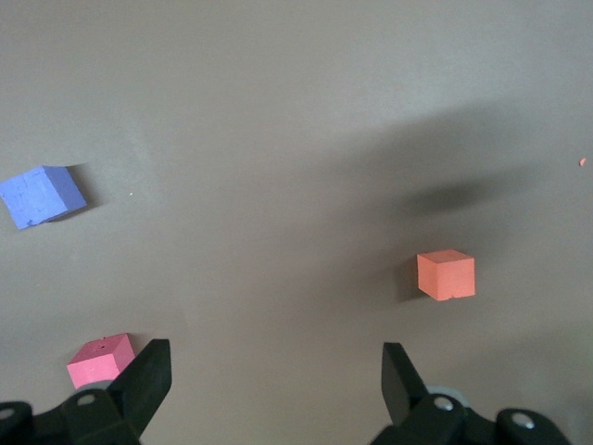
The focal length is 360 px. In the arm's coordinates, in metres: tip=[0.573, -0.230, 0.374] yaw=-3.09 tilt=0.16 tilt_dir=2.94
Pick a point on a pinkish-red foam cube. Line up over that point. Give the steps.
Pinkish-red foam cube: pixel (100, 361)
Where the gripper would land: (252, 236)
Gap right in the image ≈ -0.209 m
Gap up in the image ≈ -0.149 m
Image right, in the arm's axes = (cos(yaw), sin(yaw)) = (cos(-3.09), sin(-3.09)) = (-0.999, -0.052)
Image up, in the arm's axes = (-sin(yaw), cos(yaw)) = (0.052, -0.999)
Move = gap right · image right + gap up · image up = -0.209 · (-0.999, -0.052) + (-0.149) · (0.052, -0.999) = (0.201, 0.160) m
New position = tip + move = (0.573, -0.230) + (0.201, 0.160) = (0.774, -0.070) m
Length of the move = √(0.201² + 0.160²) = 0.257 m
Already lined up (within 0.02 m)? 0.257 ≥ 0.02, so no
